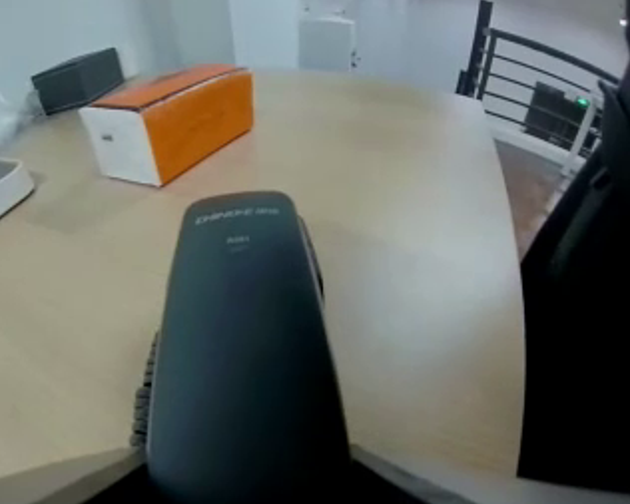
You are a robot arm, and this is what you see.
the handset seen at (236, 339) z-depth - 96mm.
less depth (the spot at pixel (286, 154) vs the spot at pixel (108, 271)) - The spot at pixel (108, 271).
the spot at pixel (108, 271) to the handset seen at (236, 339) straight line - 130mm.
